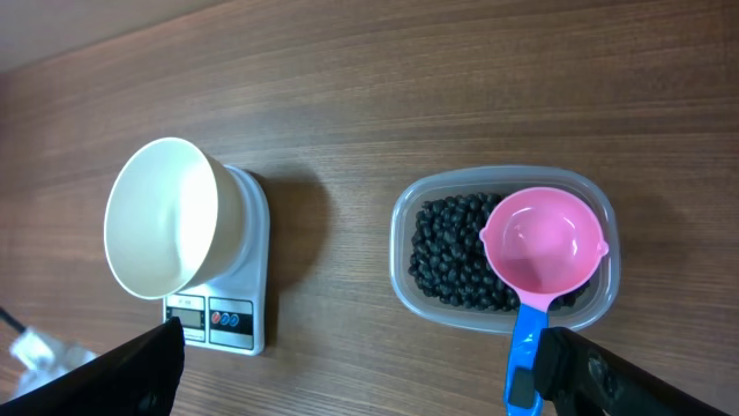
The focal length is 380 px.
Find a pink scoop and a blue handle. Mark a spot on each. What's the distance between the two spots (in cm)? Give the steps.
Pink scoop: at (543, 232), depth ≈ 26.4 cm
Blue handle: at (524, 350), depth ≈ 25.0 cm
Offset across the image ≈ 8.0 cm
Depth offset = 26.4 − 25.0 = 1.4 cm
Total distance = √(offset across the image² + depth offset²) = √(8.0² + 1.4²) = 8.1 cm
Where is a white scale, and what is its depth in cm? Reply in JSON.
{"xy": [216, 307], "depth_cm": 43.7}
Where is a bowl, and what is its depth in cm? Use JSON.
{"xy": [491, 179], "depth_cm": 28.6}
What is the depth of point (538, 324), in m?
0.25
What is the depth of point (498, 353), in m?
0.33
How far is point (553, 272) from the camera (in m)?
0.26
